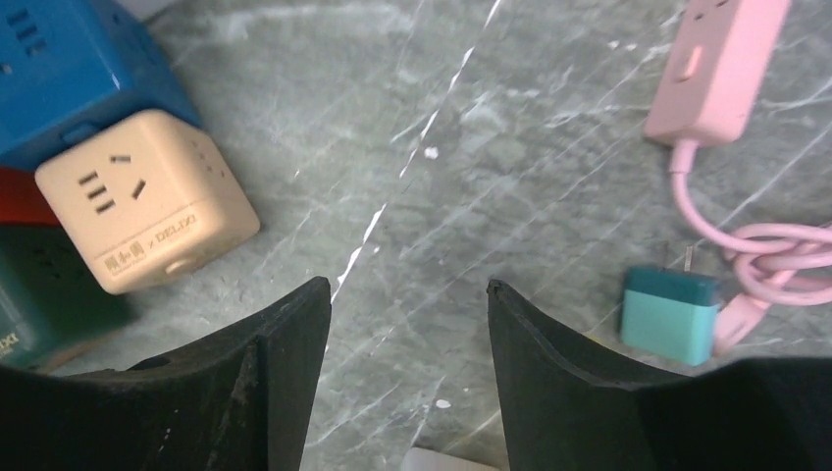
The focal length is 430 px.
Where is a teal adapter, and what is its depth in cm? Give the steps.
Pixel: (670, 314)
Endpoints: (660, 355), (676, 270)
Size in pixels = √((676 − 660)² + (355 − 270)²) = 86 px
Actual size ≈ 4.7 cm
Distance = focal length × actual size ÷ size in pixels = 430 × 4.7 ÷ 86 = 23.5 cm
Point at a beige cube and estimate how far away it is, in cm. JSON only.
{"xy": [146, 201], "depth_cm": 16.6}
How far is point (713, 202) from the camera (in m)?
0.253
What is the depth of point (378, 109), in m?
0.230
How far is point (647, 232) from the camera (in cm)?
25.0
